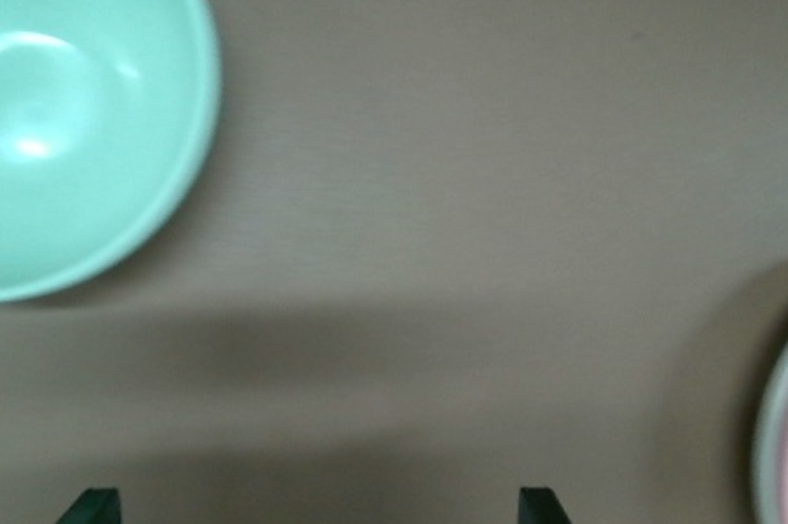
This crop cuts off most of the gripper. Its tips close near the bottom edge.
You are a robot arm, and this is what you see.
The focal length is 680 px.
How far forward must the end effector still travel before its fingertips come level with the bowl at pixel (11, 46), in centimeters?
That'd be 8.1 centimeters.
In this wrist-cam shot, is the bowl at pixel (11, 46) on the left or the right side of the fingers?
Confirmed: left.
